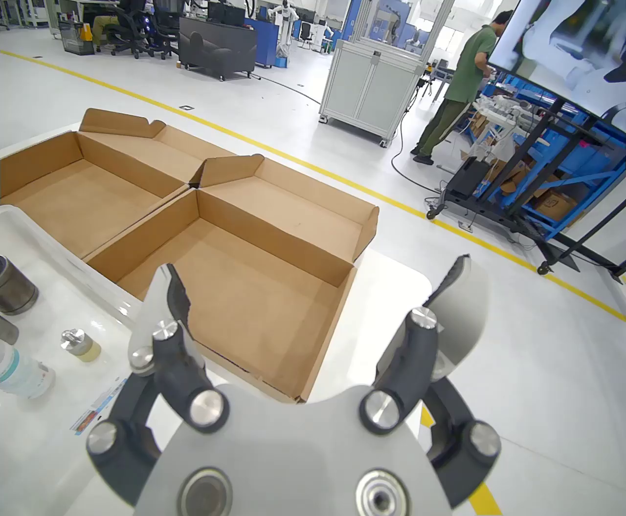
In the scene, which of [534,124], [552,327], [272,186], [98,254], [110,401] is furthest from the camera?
[534,124]

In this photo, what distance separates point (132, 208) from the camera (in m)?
0.446

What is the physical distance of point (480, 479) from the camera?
54mm

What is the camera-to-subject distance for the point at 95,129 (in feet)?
1.648

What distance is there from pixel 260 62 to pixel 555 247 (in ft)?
14.385

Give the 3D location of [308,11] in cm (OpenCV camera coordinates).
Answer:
(8.5, -490.8, 460.3)

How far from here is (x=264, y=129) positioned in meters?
2.160

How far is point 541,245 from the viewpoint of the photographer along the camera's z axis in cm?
158.5

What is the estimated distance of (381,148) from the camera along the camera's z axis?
2473 millimetres

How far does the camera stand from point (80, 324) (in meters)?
0.298

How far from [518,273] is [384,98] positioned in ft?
6.126

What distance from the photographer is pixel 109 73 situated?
237.4 centimetres

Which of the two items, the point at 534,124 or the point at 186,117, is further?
the point at 186,117

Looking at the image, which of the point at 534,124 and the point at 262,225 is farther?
the point at 534,124

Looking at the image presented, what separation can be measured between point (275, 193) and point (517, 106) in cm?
214.9

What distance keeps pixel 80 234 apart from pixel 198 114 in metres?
2.154

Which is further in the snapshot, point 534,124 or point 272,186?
point 534,124

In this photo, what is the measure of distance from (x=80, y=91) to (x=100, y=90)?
168 mm

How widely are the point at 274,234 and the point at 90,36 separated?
438.9 cm

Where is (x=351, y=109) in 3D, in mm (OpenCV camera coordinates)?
(476, -1407, 2351)

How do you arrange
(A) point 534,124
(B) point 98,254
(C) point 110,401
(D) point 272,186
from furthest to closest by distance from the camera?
1. (A) point 534,124
2. (D) point 272,186
3. (B) point 98,254
4. (C) point 110,401

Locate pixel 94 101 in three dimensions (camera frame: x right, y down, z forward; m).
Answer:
(-1.809, -1.249, 1.877)

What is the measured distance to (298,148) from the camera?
80.30 inches
